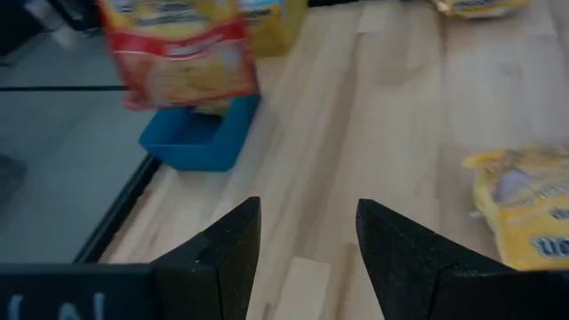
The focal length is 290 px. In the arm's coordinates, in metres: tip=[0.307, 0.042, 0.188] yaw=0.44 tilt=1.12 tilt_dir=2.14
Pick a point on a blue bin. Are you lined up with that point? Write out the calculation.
Blue bin: at (192, 151)
Where the gripper would land if lowered straight down: below the picture
Error right in the picture ≈ -0.169 m
Error up in the picture ≈ 0.201 m
Picture right, in the arm's axes = (cos(yaw), sin(yaw)) = (cos(0.44), sin(0.44)) = (0.905, 0.426)
Picture up, in the arm's axes = (-sin(yaw), cos(yaw)) = (-0.426, 0.905)
Move = error right × picture right + error up × picture up = -0.169 × (0.905, 0.426) + 0.201 × (-0.426, 0.905) = (-0.239, 0.110) m
New position = tip + move = (0.307, 0.042) + (-0.239, 0.110) = (0.068, 0.152) m
Length of the move = √((-0.239)² + 0.110²) = 0.263 m
Lined up (within 0.02 m)? 0.263 ≥ 0.02, so no
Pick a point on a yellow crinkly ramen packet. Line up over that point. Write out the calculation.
Yellow crinkly ramen packet: at (179, 40)
Where the gripper would land if lowered straight down: below the picture
Error right in the picture ≈ -0.129 m
Error up in the picture ≈ 0.236 m
Picture right, in the arm's axes = (cos(yaw), sin(yaw)) = (cos(0.44), sin(0.44)) = (0.905, 0.426)
Picture up, in the arm's axes = (-sin(yaw), cos(yaw)) = (-0.426, 0.905)
Move = error right × picture right + error up × picture up = -0.129 × (0.905, 0.426) + 0.236 × (-0.426, 0.905) = (-0.217, 0.159) m
New position = tip + move = (0.307, 0.042) + (-0.217, 0.159) = (0.090, 0.201) m
Length of the move = √((-0.217)² + 0.159²) = 0.269 m
Lined up before moving (within 0.02 m)? 0.269 ≥ 0.02, so no
